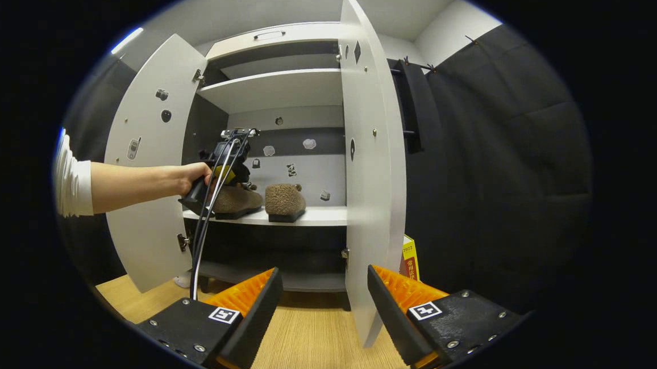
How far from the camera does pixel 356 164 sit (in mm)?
286

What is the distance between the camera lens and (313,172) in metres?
0.710

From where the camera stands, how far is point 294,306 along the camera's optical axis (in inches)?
16.77

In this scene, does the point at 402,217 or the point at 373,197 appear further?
the point at 373,197

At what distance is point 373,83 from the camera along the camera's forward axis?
16.2 centimetres

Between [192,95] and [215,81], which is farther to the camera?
[215,81]

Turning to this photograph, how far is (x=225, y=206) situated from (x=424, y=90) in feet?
4.012

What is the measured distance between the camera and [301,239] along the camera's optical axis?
0.676 meters

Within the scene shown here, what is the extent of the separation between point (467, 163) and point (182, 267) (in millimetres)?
1295

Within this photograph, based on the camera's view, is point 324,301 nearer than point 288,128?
Yes

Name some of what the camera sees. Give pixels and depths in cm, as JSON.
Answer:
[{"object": "shoe cabinet", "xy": [274, 94], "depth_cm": 55.2}]

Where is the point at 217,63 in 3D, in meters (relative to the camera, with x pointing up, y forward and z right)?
(0.523, 0.433, -0.411)

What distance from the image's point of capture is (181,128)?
373 millimetres

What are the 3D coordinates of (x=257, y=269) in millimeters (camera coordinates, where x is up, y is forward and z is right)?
(-292, 457, -209)

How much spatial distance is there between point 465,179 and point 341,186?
681 millimetres

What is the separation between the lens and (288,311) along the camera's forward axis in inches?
15.71

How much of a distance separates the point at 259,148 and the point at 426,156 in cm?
82.4

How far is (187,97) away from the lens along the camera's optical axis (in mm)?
360
